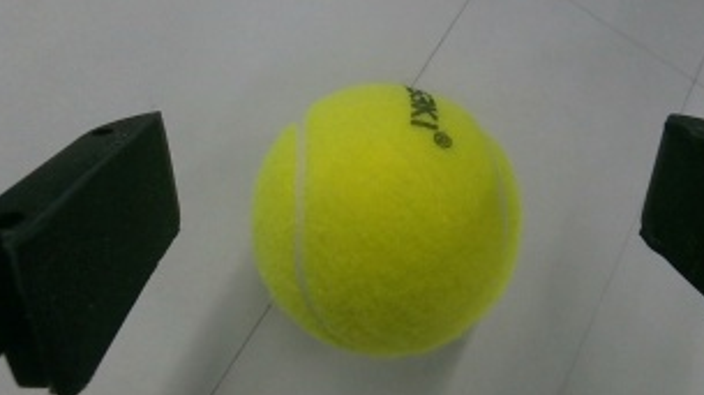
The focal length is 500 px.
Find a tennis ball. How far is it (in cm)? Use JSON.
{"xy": [386, 218], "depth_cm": 9.5}
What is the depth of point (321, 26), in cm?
17.6
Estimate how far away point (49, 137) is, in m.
0.149
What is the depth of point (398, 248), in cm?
9.5
